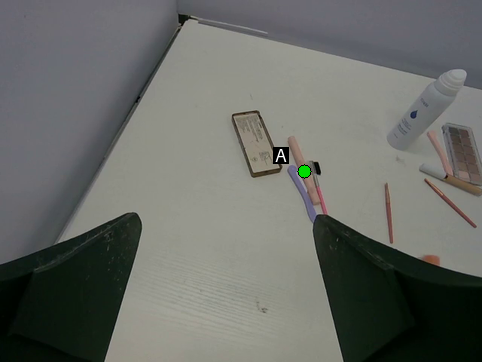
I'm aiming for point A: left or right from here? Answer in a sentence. Pretty sure it's right.
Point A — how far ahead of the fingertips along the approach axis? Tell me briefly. 24 centimetres in the pointing direction.
